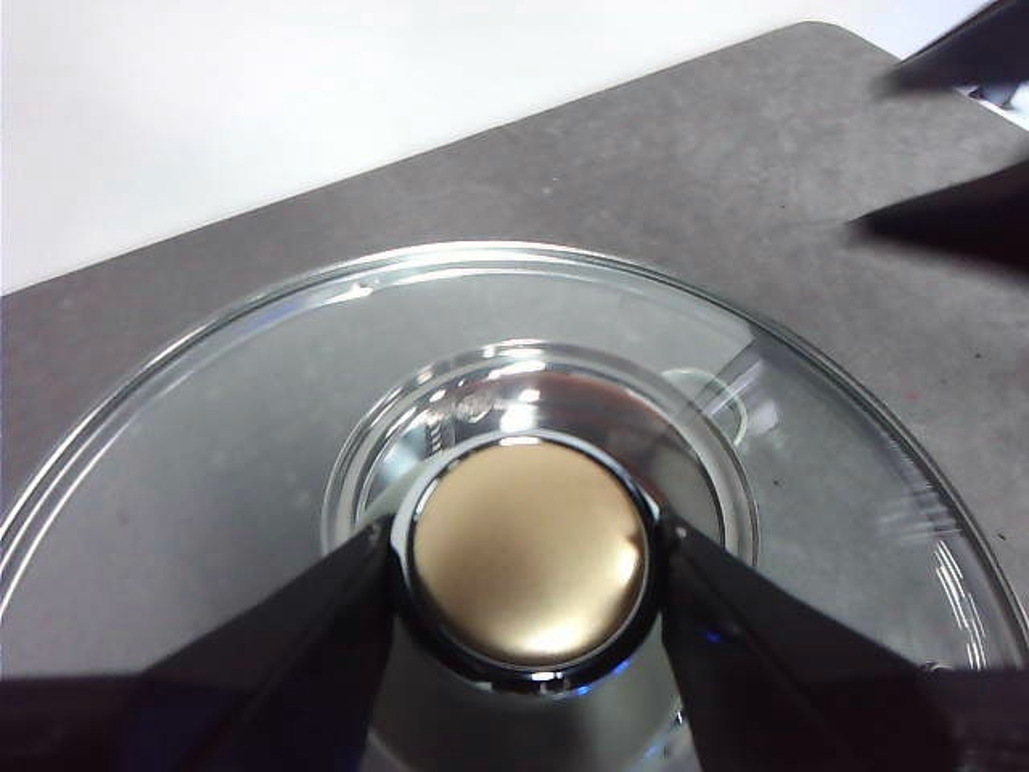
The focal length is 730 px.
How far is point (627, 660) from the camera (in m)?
0.110
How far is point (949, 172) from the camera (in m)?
0.856
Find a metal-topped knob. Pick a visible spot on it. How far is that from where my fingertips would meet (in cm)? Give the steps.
Where the fingertips would meet: at (525, 534), depth ≈ 13.3 cm
Metal-topped knob: at (531, 537), depth ≈ 11.1 cm
Forward = object depth - fingertip depth = 11.1 - 13.3 = -2.2 cm
Right of the fingertips ≈ 0.1 cm
Down from the fingertips ≈ -0.4 cm
Straight-line distance = √(forward² + right² + down²) = √((-2.2)² + 0.1² + (-0.4)²) = 2.2 cm
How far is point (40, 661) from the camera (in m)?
0.461
